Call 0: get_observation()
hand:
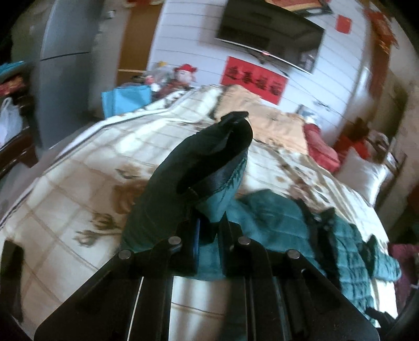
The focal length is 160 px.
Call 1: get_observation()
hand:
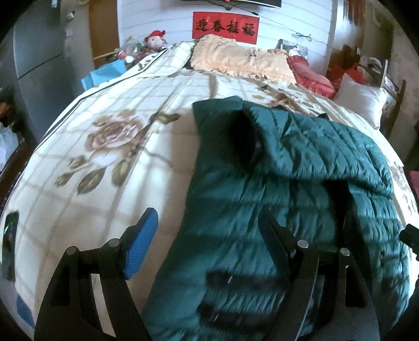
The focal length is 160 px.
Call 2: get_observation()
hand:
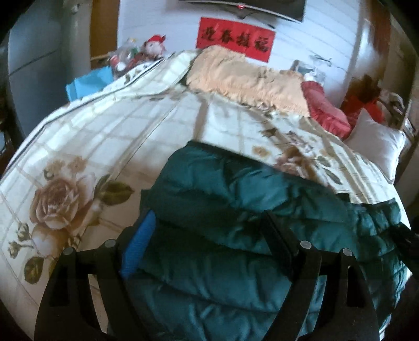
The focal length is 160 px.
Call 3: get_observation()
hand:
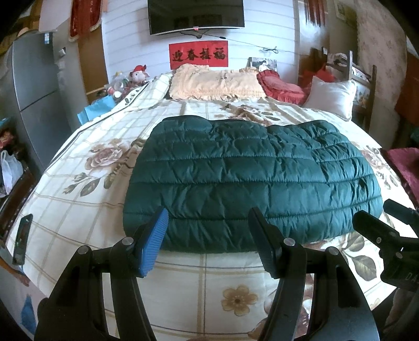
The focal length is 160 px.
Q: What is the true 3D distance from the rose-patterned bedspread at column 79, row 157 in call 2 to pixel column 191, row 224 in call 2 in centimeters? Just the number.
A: 30.4
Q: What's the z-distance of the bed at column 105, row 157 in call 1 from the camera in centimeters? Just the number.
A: 26.3
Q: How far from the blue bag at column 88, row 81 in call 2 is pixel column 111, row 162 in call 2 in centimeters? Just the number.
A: 67.8
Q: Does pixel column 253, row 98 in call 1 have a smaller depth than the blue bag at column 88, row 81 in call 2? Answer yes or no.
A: Yes
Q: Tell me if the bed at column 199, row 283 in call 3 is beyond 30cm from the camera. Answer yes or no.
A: No
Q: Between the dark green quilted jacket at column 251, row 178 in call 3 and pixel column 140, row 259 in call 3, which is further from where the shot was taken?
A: dark green quilted jacket at column 251, row 178 in call 3
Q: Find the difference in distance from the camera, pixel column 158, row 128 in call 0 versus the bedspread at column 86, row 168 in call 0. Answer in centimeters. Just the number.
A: 25.9
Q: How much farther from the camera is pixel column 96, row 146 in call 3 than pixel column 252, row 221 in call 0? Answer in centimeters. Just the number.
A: 20.7
